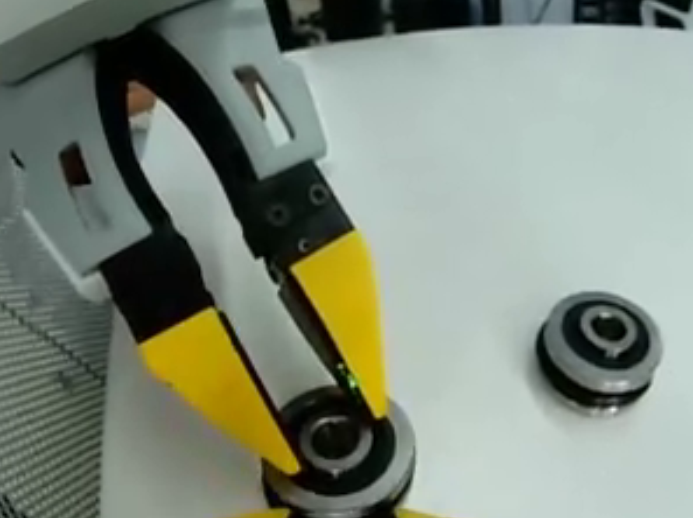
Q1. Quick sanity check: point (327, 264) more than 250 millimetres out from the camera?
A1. no

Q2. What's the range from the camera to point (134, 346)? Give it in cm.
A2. Depth: 18.5 centimetres.

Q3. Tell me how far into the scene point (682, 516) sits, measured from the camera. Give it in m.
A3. Roughly 0.107 metres from the viewpoint.

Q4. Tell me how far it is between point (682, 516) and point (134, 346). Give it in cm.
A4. They're about 20.5 centimetres apart.

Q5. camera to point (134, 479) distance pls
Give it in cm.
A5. Estimated at 13.7 centimetres.

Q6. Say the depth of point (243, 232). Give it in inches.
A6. It's about 5.0 inches away.

